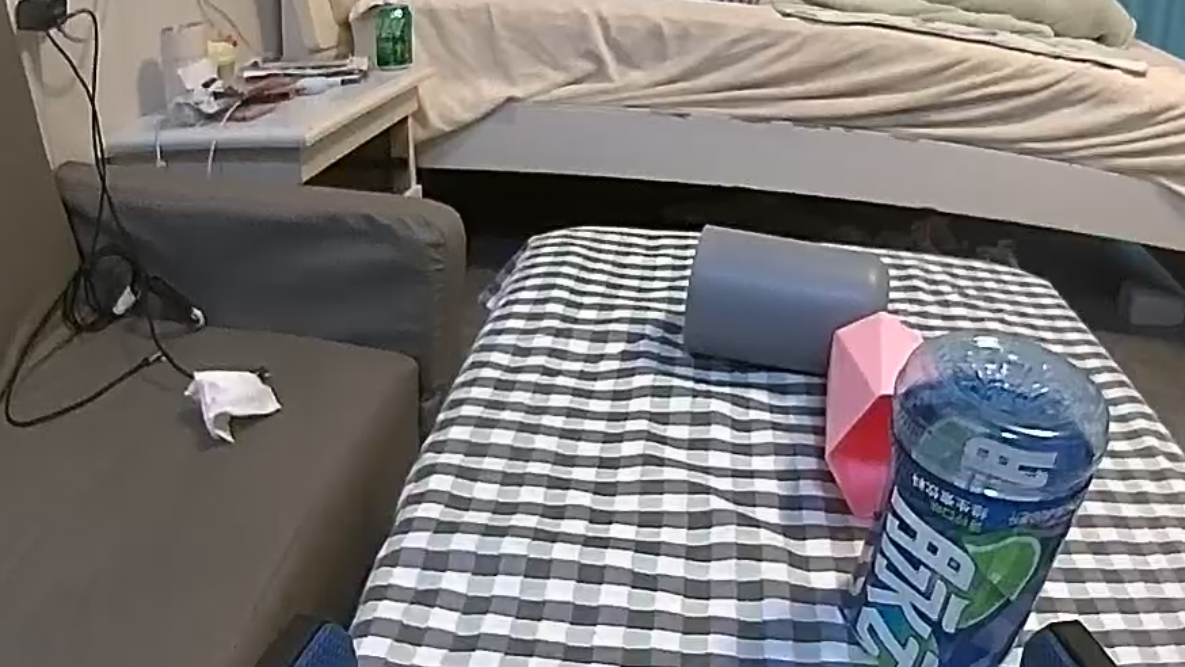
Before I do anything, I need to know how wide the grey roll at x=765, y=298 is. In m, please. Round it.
approx. 0.09m
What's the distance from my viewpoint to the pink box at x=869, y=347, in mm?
approx. 375mm
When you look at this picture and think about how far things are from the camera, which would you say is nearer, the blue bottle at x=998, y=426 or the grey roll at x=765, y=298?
the blue bottle
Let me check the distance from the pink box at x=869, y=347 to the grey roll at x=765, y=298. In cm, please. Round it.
approx. 7cm
